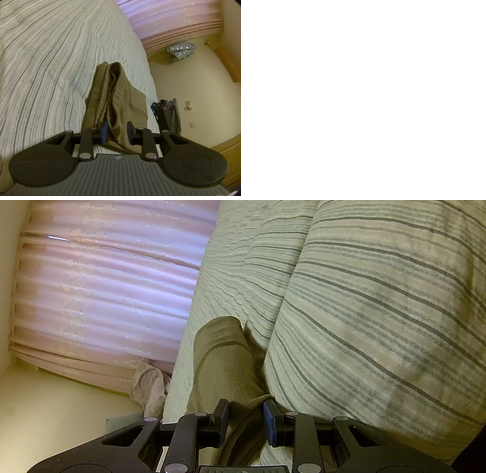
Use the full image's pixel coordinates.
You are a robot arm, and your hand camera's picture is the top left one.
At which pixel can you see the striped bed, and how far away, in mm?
(45, 60), 117 mm

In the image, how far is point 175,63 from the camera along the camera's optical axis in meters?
2.084

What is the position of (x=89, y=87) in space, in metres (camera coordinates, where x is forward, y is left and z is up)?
(0.195, 0.053, 0.017)

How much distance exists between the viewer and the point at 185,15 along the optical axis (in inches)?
52.86

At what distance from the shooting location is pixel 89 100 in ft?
0.611

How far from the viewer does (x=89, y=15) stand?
0.978 feet

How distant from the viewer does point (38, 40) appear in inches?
4.22

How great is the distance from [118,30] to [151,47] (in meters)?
1.671

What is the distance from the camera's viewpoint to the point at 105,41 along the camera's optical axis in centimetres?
36.5

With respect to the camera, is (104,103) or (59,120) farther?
(104,103)

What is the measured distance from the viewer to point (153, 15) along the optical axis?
1.459 meters

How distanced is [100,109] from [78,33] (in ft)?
0.567

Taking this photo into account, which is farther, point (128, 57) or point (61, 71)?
point (128, 57)

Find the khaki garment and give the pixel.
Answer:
(114, 93)

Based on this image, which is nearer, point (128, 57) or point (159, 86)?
point (128, 57)

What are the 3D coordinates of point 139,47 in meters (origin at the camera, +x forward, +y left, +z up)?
(1.138, -0.229, 0.554)

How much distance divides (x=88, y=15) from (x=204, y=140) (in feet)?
6.531

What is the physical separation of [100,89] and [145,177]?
0.167 metres

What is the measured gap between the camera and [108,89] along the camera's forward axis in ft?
0.652
